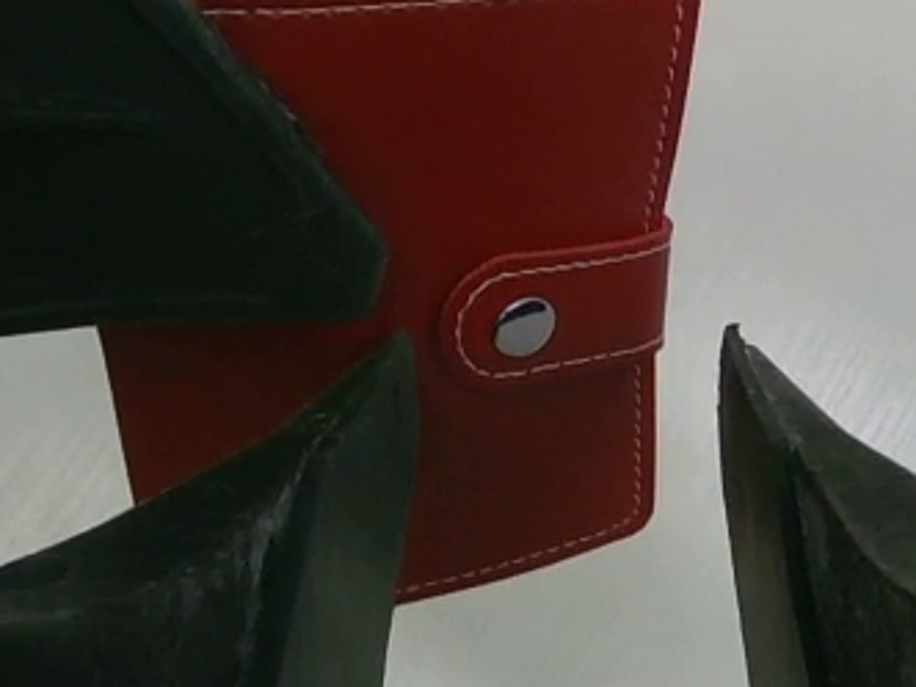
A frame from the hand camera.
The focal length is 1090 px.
[request] Depth reading at the red cover seen at <495, 111>? No need to be exact.
[reply] ~137 millimetres.
